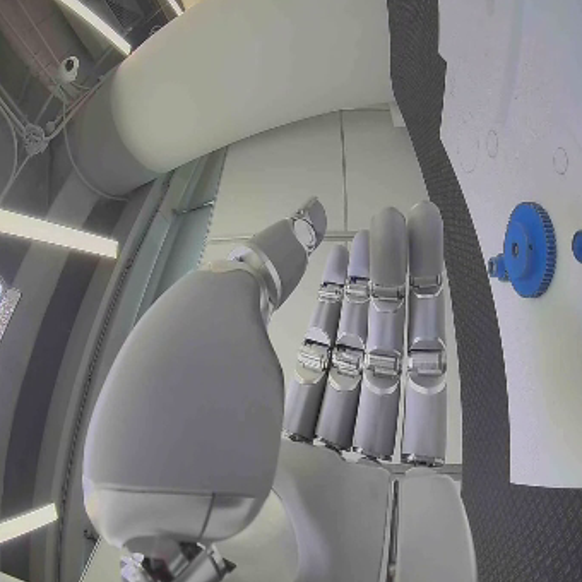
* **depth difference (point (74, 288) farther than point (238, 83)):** 212mm.
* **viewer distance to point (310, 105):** 1234mm.
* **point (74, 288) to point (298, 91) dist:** 1971mm.
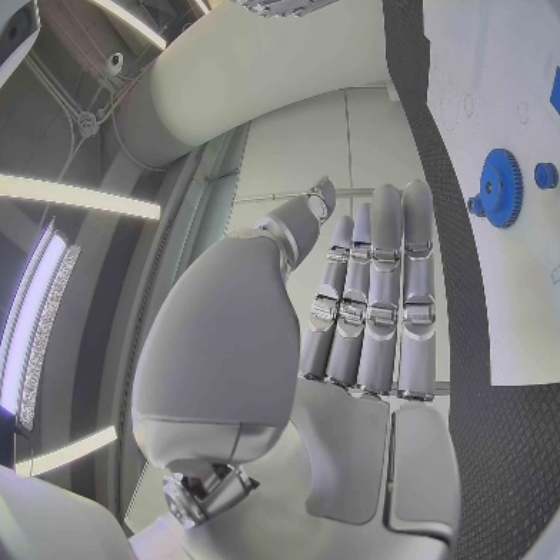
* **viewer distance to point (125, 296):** 1429mm.
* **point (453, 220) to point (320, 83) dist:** 1302mm.
